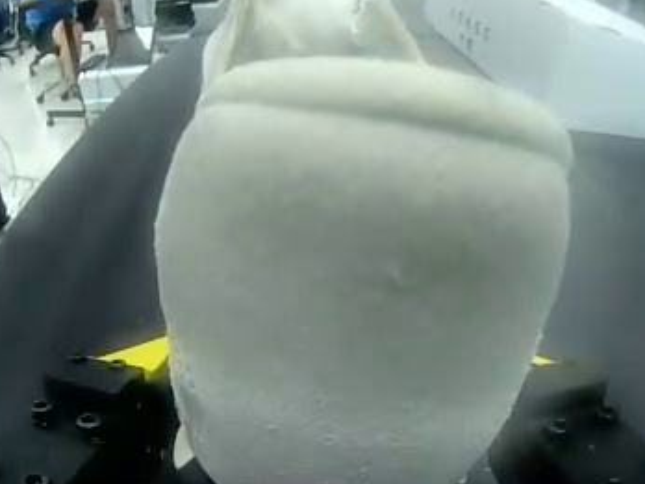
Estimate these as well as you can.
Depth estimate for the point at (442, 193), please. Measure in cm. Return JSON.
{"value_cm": 4.9}
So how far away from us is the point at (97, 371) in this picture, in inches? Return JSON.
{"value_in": 2.8}
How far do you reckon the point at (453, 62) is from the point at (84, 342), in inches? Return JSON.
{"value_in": 16.9}
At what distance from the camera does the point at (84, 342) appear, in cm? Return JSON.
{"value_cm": 13.6}
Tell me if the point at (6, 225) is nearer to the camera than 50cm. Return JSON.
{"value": false}
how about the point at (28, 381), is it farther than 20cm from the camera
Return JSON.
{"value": false}
